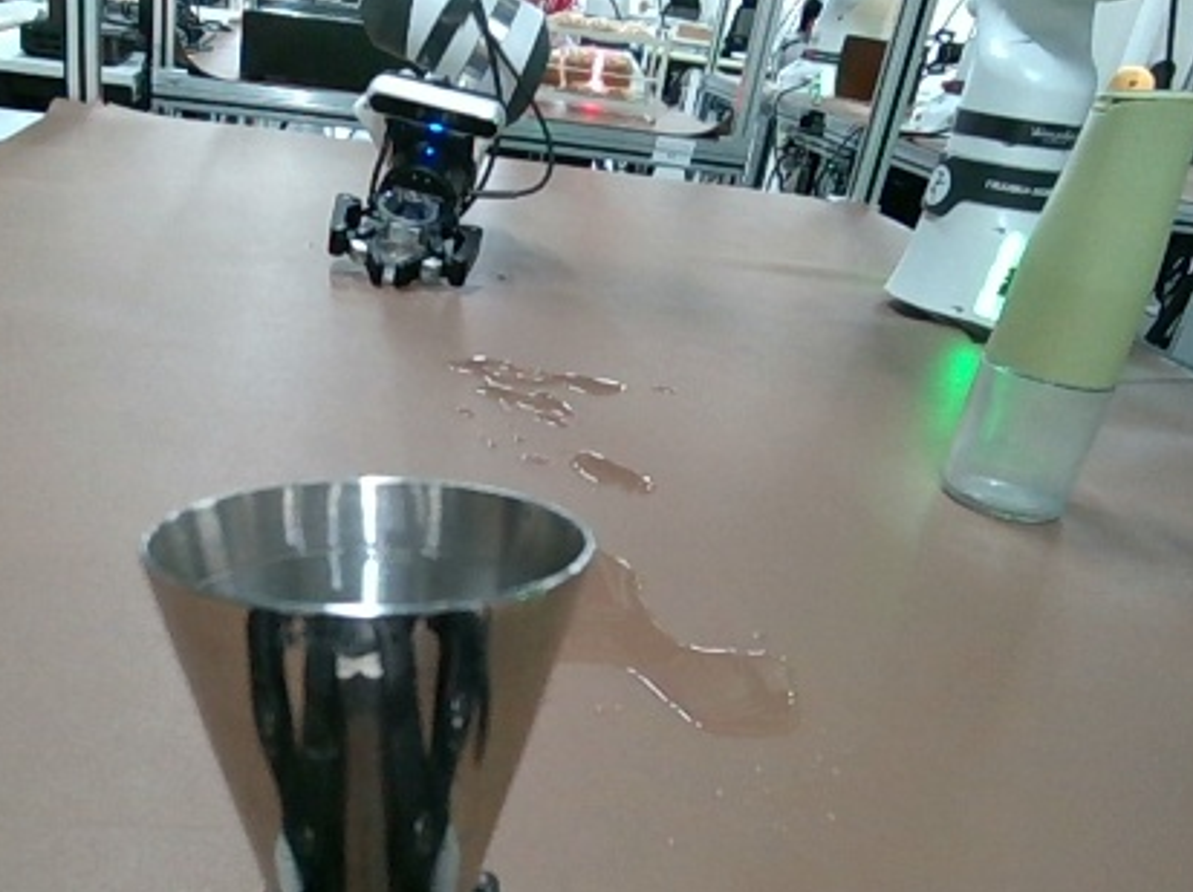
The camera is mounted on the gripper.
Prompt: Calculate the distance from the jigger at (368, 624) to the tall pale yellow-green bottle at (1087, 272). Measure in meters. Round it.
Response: 0.62 m.

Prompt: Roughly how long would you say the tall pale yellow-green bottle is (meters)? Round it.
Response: 0.23 m.

